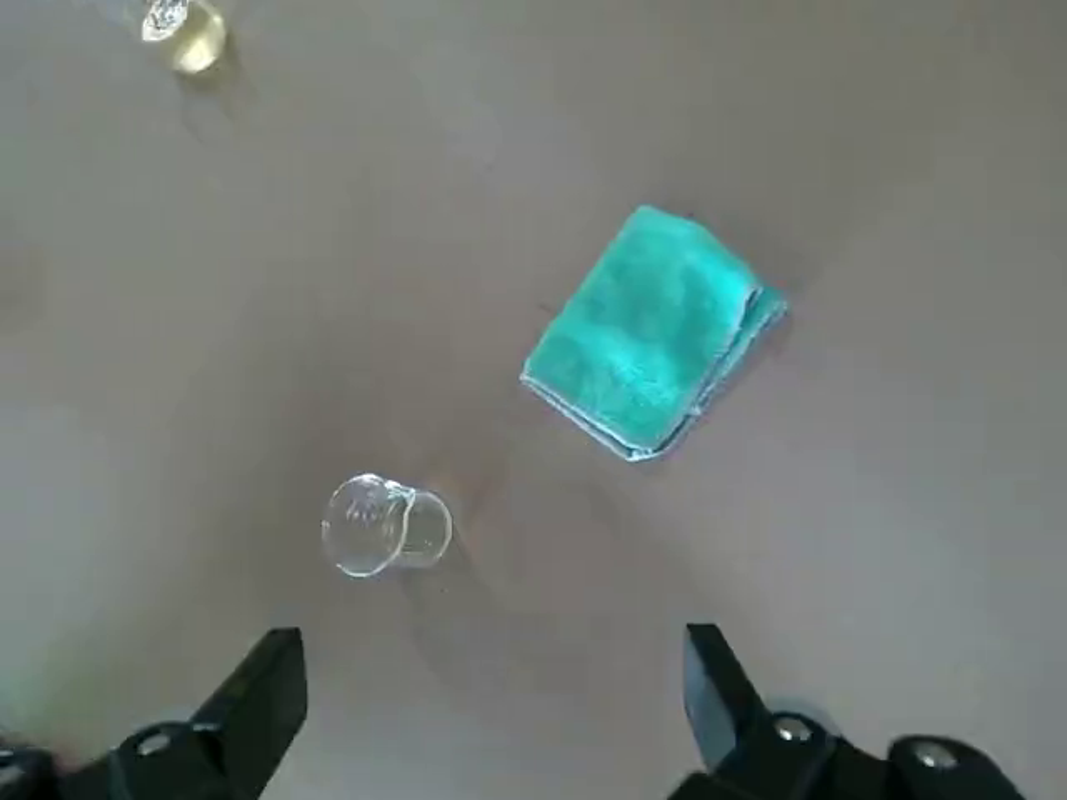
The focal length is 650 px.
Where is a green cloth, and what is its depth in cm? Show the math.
Pixel: (669, 312)
Edges: (583, 425), (721, 245)
Size in pixels = √((721 - 583)² + (425 - 245)²) = 227 px
True size ≈ 14.4 cm
Depth = focal length · true size / size in pixels = 650 · 14.4 / 227 = 41.2 cm
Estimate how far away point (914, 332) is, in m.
0.383
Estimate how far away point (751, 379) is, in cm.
40.6
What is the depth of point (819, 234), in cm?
41.2
